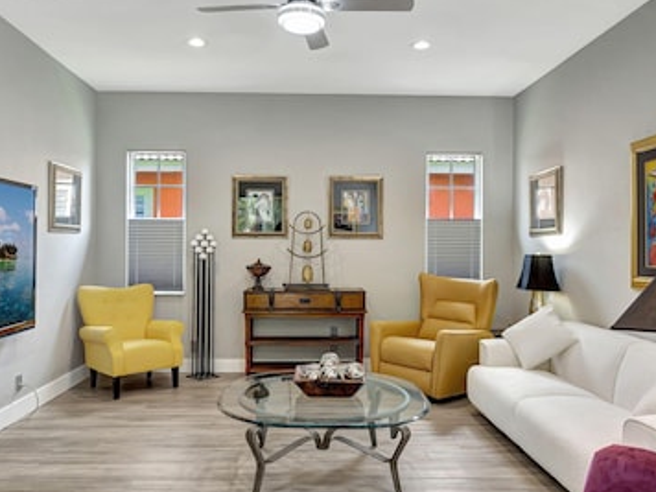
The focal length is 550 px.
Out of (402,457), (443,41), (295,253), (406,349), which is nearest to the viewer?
(402,457)

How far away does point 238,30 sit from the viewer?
12.6 ft

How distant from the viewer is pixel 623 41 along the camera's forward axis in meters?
3.74

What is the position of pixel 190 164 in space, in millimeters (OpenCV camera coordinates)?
(-1422, -842, 5622)

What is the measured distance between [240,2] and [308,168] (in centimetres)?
242

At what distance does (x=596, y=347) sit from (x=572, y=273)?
0.93 meters

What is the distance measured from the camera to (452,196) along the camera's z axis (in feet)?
19.2

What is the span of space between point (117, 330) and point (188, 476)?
7.27ft

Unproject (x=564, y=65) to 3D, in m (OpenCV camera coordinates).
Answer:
(1.99, -1.52, 4.61)

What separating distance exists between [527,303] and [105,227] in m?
4.31

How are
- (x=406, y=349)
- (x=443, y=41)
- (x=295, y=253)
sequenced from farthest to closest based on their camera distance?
1. (x=295, y=253)
2. (x=406, y=349)
3. (x=443, y=41)

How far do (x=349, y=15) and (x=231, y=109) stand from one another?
2.32m

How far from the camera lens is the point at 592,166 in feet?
13.8

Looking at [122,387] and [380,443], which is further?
[122,387]

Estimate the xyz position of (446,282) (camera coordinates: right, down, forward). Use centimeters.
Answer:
(115, 35, 535)

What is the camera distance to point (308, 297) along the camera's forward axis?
5.35 m

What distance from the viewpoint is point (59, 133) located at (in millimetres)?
4693

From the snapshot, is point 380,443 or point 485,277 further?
point 485,277

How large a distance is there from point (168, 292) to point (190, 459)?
2536 millimetres

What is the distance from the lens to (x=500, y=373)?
160 inches

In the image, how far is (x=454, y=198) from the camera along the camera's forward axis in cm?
587

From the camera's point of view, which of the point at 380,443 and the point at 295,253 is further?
the point at 295,253

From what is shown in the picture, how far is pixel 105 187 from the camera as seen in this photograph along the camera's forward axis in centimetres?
556
